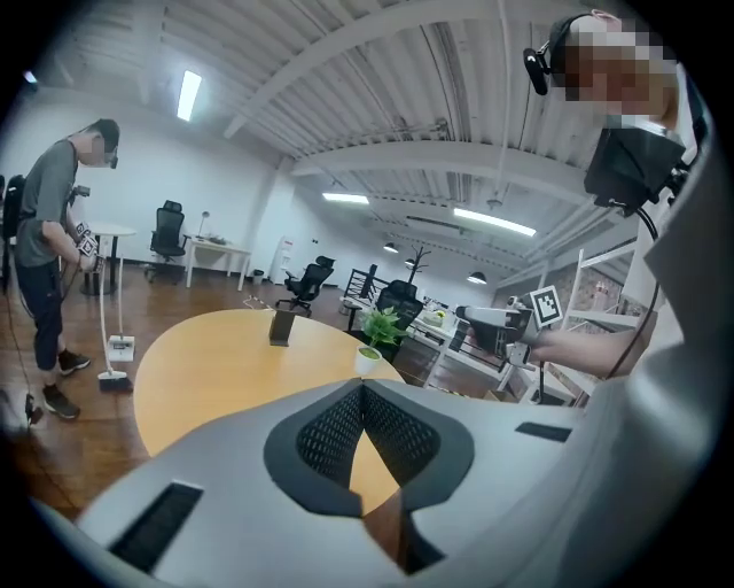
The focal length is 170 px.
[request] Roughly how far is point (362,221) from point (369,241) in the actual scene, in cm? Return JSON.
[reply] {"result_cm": 74.8}
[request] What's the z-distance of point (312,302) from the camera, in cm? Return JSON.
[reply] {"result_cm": 379.5}
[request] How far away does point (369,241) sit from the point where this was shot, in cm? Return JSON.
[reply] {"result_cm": 559.1}
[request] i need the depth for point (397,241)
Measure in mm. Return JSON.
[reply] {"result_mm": 5261}
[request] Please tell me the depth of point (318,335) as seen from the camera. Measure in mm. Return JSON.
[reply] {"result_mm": 904}
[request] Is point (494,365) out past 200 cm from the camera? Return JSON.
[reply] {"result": true}
